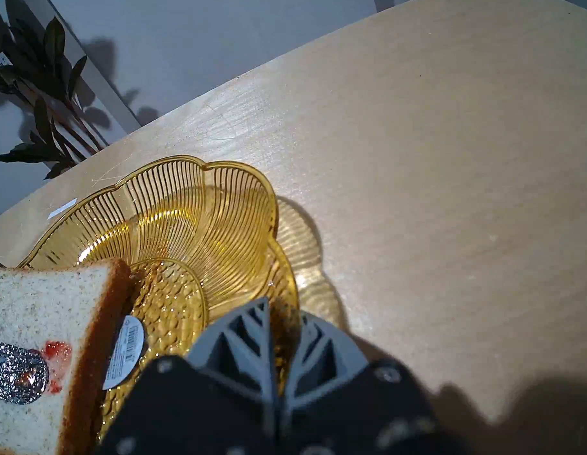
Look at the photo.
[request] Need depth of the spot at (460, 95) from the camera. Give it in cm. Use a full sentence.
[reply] The spot at (460, 95) sits 18.0 cm from the camera.
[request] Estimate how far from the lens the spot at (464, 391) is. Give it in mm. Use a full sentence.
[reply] Relative to the camera, the spot at (464, 391) sits at a depth of 94 mm.
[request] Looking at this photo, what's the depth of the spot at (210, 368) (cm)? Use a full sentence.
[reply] From the viewpoint of this photo, the spot at (210, 368) is 7.8 cm away.
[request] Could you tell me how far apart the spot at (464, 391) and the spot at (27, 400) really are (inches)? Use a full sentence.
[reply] The distance from the spot at (464, 391) to the spot at (27, 400) is 7.4 in.
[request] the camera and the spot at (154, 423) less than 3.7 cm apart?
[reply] no
